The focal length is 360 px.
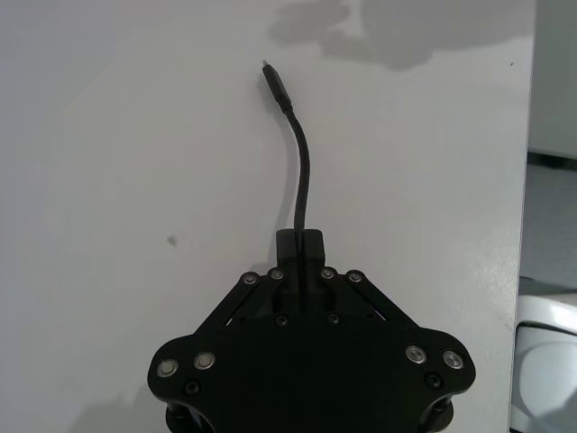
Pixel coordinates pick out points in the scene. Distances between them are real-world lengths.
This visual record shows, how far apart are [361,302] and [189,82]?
196 millimetres

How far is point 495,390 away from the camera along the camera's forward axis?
154 mm

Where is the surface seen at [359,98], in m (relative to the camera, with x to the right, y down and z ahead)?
(0.046, -0.076, 0.226)

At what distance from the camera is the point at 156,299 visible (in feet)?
0.638

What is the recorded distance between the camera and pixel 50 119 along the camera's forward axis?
0.250 m

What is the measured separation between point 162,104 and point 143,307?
0.137 meters

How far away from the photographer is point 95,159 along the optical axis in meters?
0.232

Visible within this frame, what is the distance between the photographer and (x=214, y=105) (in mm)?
239

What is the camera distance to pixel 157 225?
0.690ft

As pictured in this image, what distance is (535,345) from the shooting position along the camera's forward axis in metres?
0.553

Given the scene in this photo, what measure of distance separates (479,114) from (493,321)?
4.80 inches

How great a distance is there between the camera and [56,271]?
20.7 centimetres

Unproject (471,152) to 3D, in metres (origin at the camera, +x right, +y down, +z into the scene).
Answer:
(0.105, -0.037, 0.202)

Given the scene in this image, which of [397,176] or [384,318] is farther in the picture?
[397,176]

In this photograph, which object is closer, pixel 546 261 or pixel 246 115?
pixel 246 115

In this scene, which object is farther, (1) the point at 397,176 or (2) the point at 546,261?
(2) the point at 546,261

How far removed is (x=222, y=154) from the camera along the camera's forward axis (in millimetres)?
223

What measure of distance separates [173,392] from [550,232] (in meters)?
1.166

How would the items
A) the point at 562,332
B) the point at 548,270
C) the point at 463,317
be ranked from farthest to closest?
the point at 548,270 → the point at 562,332 → the point at 463,317

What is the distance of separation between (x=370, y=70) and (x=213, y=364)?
8.18 inches

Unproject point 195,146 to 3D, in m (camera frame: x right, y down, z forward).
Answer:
(-0.059, -0.046, 0.228)

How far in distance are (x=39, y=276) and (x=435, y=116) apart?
256mm

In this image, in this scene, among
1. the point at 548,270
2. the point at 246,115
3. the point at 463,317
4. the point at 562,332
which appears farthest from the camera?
the point at 548,270
